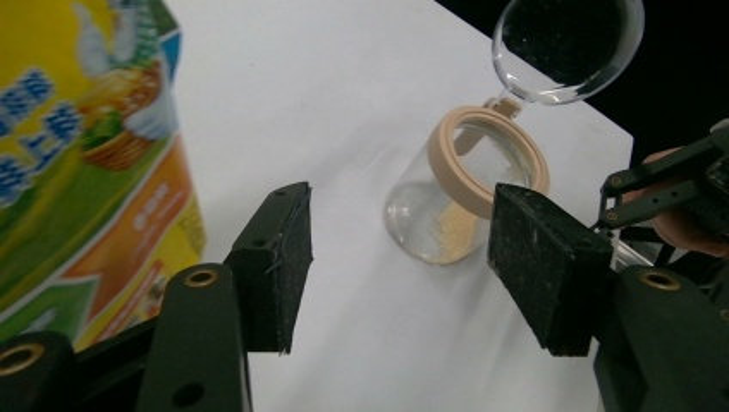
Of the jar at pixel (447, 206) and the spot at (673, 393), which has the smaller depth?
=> the spot at (673, 393)
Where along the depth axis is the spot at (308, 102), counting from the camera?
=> 33 centimetres
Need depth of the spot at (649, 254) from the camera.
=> 129 centimetres
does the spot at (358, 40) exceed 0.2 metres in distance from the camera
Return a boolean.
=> true
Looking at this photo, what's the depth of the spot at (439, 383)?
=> 24 centimetres
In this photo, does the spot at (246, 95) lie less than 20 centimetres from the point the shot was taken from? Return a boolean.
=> false
